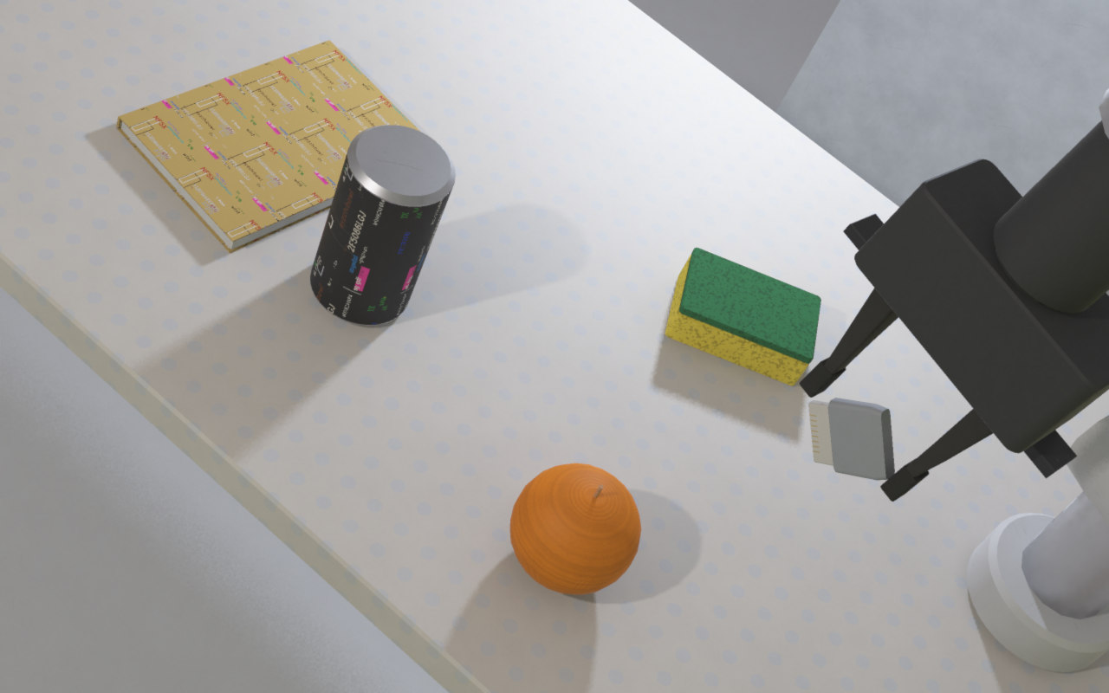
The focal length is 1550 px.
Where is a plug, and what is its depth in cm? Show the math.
Pixel: (852, 437)
Edge pixels: (848, 399), (854, 476)
Size in pixels = √((854 − 848)² + (476 − 399)²) = 77 px
Real size ≈ 3.6 cm
Distance from the camera = focal length × real size ÷ size in pixels = 1550 × 3.6 ÷ 77 = 72.5 cm
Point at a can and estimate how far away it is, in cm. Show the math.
Pixel: (381, 223)
Edge pixels: (342, 319), (415, 130)
Size in pixels = √((415 − 342)² + (319 − 130)²) = 203 px
Real size ≈ 13.1 cm
Distance from the camera = focal length × real size ÷ size in pixels = 1550 × 13.1 ÷ 203 = 100.0 cm
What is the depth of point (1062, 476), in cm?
111.1
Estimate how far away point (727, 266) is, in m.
1.087
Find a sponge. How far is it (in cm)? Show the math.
Pixel: (744, 316)
Edge pixels: (675, 289), (814, 345)
Size in pixels = √((814 − 675)² + (345 − 289)²) = 150 px
Real size ≈ 10.3 cm
Distance from the camera = focal length × real size ÷ size in pixels = 1550 × 10.3 ÷ 150 = 106.4 cm
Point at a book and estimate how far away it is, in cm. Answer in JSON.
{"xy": [261, 141], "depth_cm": 104.7}
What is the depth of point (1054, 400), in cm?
58.7
